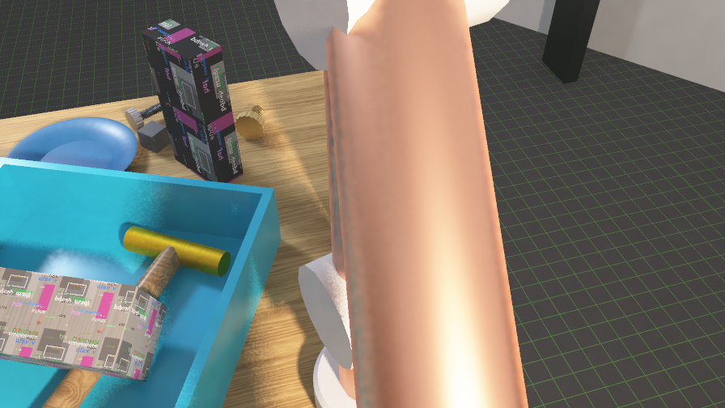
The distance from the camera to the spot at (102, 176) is 24.8 inches.
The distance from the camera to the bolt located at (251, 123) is 30.4 inches.
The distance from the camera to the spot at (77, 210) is 26.6 inches.
